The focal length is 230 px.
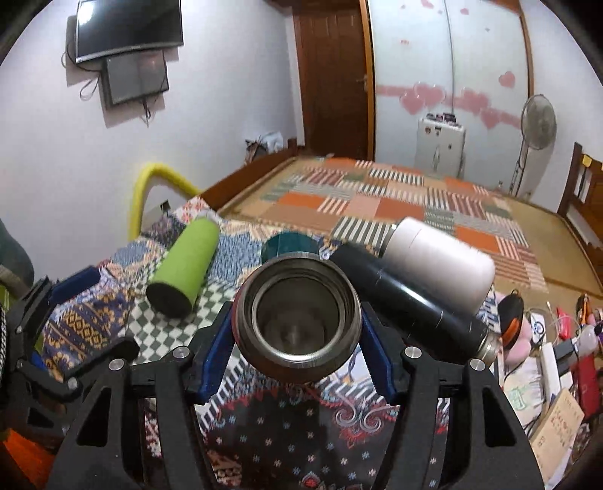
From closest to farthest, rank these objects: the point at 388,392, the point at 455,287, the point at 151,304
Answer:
the point at 388,392
the point at 455,287
the point at 151,304

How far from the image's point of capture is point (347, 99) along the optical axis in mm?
2178

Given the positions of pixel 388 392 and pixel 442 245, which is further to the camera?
pixel 442 245

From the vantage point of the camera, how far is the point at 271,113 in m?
2.11

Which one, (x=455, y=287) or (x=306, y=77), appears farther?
(x=306, y=77)

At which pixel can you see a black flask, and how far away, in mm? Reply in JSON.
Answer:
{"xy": [411, 302], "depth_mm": 192}

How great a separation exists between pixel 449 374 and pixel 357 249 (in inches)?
7.84

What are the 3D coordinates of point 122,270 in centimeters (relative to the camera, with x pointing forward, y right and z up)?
(46.0, -42.5, -5.0)

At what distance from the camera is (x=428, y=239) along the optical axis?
0.754 ft

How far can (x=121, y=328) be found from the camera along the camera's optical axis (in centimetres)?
24.9

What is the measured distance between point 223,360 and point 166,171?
142.2cm

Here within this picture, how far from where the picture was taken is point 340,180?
1046 mm

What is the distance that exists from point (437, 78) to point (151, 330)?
226.1cm

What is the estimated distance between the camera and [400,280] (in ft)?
0.69

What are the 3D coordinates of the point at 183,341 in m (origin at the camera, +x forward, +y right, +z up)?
(0.242, -0.133, -0.109)

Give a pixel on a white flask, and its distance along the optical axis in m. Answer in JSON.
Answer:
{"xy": [437, 260], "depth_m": 0.213}

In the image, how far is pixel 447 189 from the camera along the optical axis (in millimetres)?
932

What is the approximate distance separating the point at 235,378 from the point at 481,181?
7.599 ft

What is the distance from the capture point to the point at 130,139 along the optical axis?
0.93m
